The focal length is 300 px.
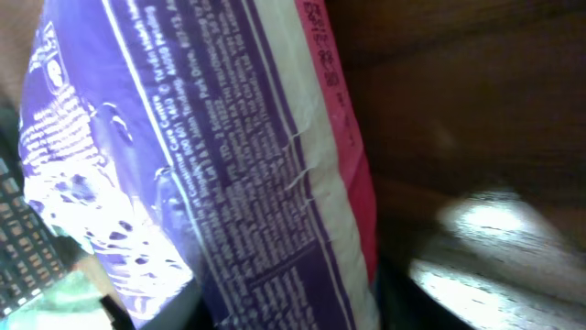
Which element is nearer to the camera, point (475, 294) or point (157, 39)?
point (157, 39)

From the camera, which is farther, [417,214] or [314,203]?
[417,214]

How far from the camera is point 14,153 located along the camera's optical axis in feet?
1.625

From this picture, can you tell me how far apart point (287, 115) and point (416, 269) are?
0.223 feet

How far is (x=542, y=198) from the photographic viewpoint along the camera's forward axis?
6.5cm

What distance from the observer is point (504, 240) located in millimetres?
73

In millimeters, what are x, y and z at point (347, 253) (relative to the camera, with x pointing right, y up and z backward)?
(13, -21, -68)

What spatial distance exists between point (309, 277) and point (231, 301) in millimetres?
17

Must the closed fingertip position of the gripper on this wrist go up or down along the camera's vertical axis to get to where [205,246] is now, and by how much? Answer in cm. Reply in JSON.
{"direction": "up", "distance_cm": 1.9}

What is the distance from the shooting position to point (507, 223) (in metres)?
0.071

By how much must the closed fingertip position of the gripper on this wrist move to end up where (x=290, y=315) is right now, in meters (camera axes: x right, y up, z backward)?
(0.000, 0.002, 0.031)

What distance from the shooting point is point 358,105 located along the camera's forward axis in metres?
0.085

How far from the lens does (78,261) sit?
0.610 m

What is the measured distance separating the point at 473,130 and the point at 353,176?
3.0 cm

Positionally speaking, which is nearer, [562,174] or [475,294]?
[562,174]

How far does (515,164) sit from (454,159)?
0.040 feet

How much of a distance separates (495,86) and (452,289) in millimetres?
59

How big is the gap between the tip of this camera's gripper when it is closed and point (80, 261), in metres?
0.704

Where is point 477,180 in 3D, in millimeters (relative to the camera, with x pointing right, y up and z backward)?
(46, -4, -72)

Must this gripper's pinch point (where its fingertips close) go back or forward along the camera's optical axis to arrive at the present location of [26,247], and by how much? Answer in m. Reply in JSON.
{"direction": "forward", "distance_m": 0.432}

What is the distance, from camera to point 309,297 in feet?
0.212

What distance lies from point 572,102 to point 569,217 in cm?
2.5

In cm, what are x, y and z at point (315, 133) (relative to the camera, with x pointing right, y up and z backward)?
(0.5, 0.6, -6.4)

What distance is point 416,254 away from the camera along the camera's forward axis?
0.092m

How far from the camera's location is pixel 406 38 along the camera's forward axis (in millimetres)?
70
